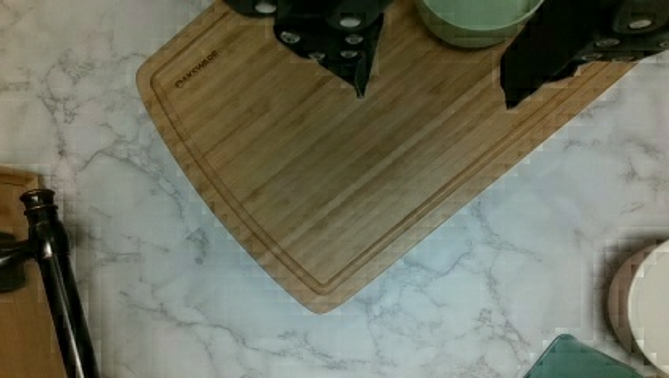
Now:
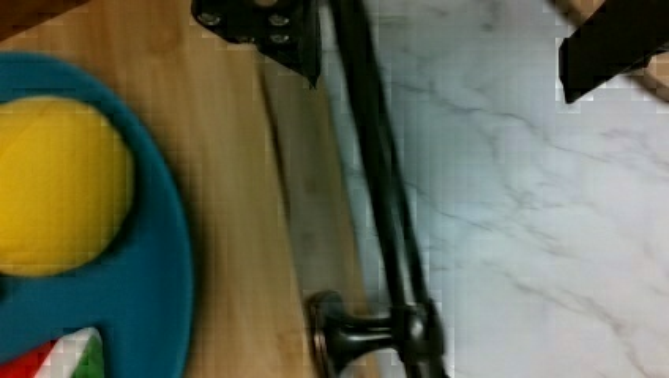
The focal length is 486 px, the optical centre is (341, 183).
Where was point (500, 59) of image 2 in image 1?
[206, 283]
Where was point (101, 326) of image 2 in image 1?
out of view
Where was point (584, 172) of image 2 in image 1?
[269, 364]
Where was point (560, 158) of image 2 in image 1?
[253, 355]
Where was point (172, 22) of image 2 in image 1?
out of view
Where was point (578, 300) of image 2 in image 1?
out of view
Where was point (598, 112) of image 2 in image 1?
[274, 319]
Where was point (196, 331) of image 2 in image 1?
out of view
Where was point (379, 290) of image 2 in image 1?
out of view
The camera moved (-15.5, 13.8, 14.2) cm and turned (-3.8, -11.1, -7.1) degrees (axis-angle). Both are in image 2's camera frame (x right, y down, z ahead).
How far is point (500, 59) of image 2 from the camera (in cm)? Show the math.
Same point in image 1: (206, 283)
Lens distortion: small
Corrected for the turn = (206, 283) rotated by (3.8, 11.1, 7.1) degrees = (295, 236)
Shift in x = 295 − 500 = -205 px
Pixels from centre = 295 − 341 = -46 px
Depth = (focal length × move right − pixels from centre × move ahead) ÷ shift = (486 × (-15.5) − (-46) × 14.2) ÷ (-205) = (-7533 − (-653.2)) ÷ (-205) = -6879.8 ÷ (-205) = 33.6 cm
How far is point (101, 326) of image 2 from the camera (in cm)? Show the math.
Same point in image 1: out of view, so can't triangulate
Depth by eye ≈ 25.3 cm
